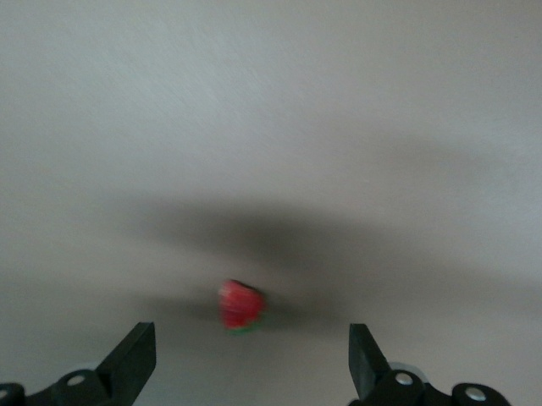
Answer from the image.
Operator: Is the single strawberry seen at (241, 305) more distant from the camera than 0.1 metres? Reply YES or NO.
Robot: YES
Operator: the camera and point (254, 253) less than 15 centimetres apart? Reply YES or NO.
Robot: NO
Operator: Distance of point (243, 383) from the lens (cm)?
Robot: 25.5 centimetres
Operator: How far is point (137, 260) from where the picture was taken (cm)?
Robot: 23.0 centimetres
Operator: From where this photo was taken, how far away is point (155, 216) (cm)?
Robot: 22.7 centimetres
